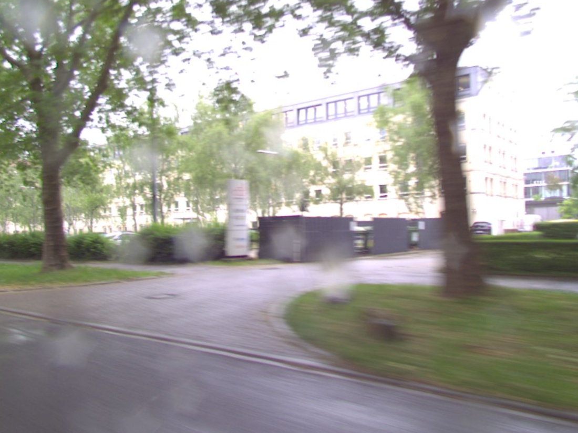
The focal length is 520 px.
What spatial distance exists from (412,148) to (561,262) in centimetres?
2087

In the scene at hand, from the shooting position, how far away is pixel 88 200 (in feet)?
185

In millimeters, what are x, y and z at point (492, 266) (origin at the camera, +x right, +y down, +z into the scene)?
(3553, 851, 9140)

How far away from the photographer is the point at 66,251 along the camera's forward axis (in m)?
19.0

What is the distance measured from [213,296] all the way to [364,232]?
1749cm

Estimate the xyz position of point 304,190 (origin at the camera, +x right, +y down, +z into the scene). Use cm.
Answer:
(174, -285, 6000)

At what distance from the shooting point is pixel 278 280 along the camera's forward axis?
13.6m

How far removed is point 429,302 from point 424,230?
2266 centimetres

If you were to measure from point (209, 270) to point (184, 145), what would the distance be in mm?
27892

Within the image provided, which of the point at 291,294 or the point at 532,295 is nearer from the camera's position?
the point at 532,295

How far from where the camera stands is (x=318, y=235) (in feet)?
72.4

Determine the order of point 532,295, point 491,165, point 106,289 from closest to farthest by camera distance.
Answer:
point 532,295 → point 106,289 → point 491,165

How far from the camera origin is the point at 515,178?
234 feet

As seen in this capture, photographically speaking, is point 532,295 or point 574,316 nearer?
point 574,316

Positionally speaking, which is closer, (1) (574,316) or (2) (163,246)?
(1) (574,316)

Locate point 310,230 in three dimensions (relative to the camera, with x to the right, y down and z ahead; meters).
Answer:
(0.89, 0.57, 21.64)

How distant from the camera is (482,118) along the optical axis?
6187 cm

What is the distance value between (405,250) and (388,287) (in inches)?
751

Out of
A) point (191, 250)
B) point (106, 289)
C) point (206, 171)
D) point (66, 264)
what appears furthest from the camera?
point (206, 171)

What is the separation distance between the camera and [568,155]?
3943 cm

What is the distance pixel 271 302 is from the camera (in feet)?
33.2

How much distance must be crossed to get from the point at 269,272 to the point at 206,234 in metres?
6.83

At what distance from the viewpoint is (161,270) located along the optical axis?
17.5 metres
